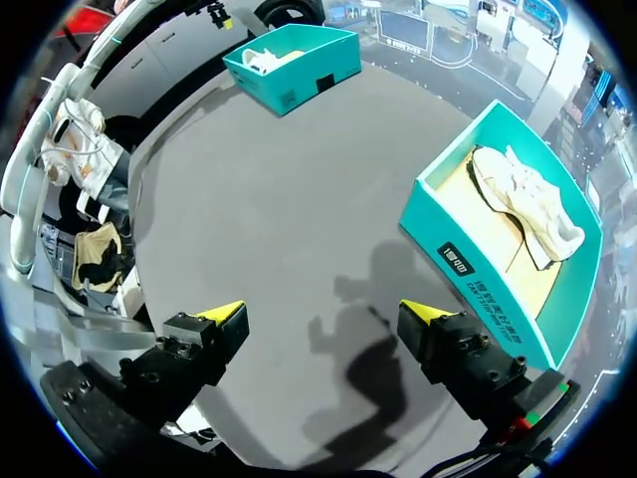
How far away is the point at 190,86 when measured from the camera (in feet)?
5.544

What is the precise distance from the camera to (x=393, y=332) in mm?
296

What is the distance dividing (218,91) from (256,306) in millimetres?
815

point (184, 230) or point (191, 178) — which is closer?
point (184, 230)

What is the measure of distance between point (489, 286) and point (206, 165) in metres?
0.648

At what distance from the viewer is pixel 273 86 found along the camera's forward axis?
40.0cm

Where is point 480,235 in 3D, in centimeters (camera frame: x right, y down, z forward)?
(28.1, 1.1, 30.2)

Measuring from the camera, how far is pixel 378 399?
0.851ft

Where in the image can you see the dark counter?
(260, 199)

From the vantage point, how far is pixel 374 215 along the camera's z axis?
0.363 metres

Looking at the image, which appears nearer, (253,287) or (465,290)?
(465,290)

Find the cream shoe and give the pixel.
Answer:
(528,204)

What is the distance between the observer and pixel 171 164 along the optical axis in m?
0.542

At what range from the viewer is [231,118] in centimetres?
54.3

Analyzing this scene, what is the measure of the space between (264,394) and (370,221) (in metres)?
0.381

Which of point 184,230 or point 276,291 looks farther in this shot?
point 184,230

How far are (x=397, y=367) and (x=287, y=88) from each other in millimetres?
623

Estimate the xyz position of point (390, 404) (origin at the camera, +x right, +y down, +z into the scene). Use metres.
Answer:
(0.114, 0.297, 0.251)

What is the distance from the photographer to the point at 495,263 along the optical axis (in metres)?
0.169
